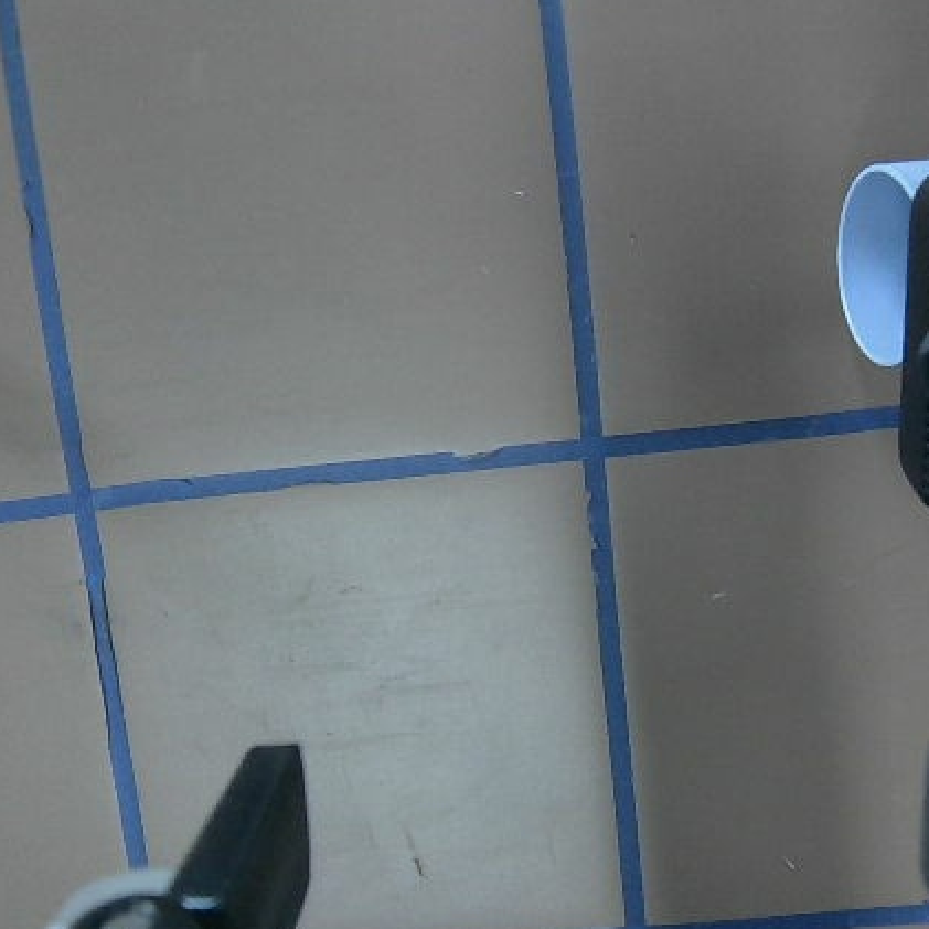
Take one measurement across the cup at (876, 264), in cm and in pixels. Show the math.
Physical size ~ 7.7 cm
Opposite edges: (856, 343), (904, 161)
Size in the image = sqrt((904 - 856)**2 + (343 - 161)**2) = 188 px
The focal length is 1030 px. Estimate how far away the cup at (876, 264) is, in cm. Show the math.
Distance = focal length * physical size / size in the image = 1030 * 7.7 / 188 = 42.2 cm
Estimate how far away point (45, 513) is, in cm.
48.0
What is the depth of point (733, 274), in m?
0.45
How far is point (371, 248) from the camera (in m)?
0.46
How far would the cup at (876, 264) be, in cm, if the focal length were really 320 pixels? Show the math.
Distance = focal length * physical size / size in the image = 320 * 7.7 / 188 = 13.1 cm
